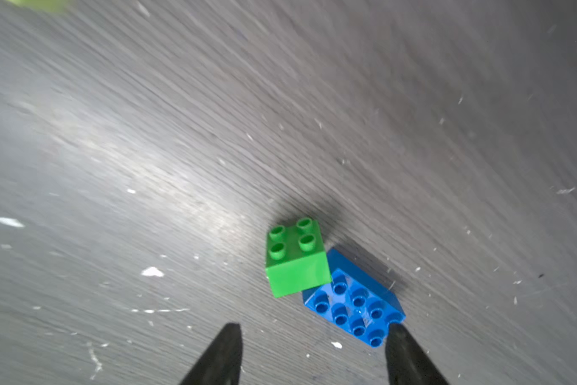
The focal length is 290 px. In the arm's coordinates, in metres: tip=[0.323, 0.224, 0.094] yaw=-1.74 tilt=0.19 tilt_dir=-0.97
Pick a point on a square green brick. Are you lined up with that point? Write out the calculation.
Square green brick: at (297, 256)
Going straight down, the gripper lands at: (311, 242)
Error right in the image ≈ -0.007 m
Error up in the image ≈ -0.005 m
Image right, in the arm's axes = (cos(yaw), sin(yaw)) = (cos(-1.74), sin(-1.74)) = (-0.168, -0.986)
Image up, in the arm's axes = (-sin(yaw), cos(yaw)) = (0.986, -0.168)
Move = error right · image right + error up · image up = -0.007 · (-0.168, -0.986) + (-0.005) · (0.986, -0.168) = (-0.004, 0.008) m
New position = tip + move = (0.323, 0.224) + (-0.004, 0.008) = (0.319, 0.232) m
Distance to move = √((-0.004)² + 0.008²) = 0.009 m
Lined up (within 0.02 m)? 0.009 < 0.02, so yes
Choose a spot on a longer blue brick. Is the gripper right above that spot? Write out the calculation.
Longer blue brick: at (354, 305)
Going straight down, the gripper lands at: (311, 242)
Error right in the image ≈ 0.026 m
Error up in the image ≈ -0.046 m
Image right, in the arm's axes = (cos(yaw), sin(yaw)) = (cos(-1.74), sin(-1.74)) = (-0.168, -0.986)
Image up, in the arm's axes = (-sin(yaw), cos(yaw)) = (0.986, -0.168)
Move = error right · image right + error up · image up = 0.026 · (-0.168, -0.986) + (-0.046) · (0.986, -0.168) = (-0.050, -0.018) m
New position = tip + move = (0.323, 0.224) + (-0.050, -0.018) = (0.273, 0.206) m
Distance to move = √((-0.050)² + (-0.018)²) = 0.053 m
Lined up (within 0.02 m)? 0.053 ≥ 0.02, so no
